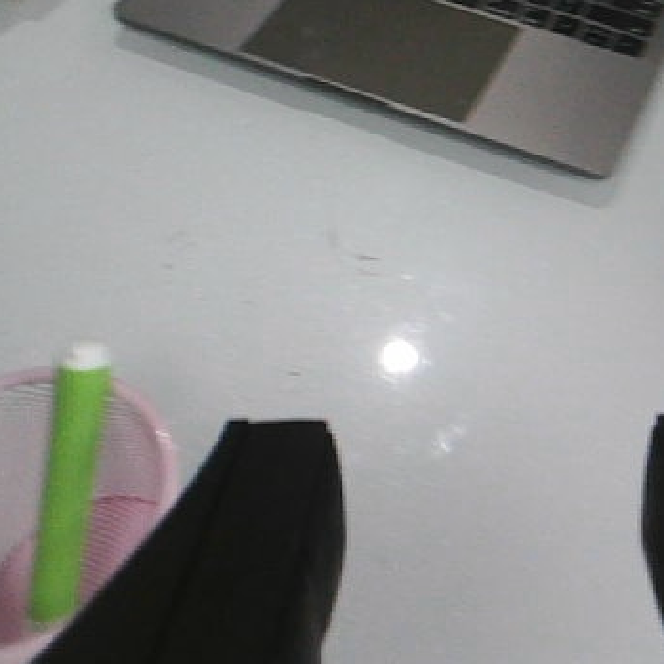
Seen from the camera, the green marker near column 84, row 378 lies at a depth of 27.2 centimetres.
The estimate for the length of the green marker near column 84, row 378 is 7.6 centimetres.
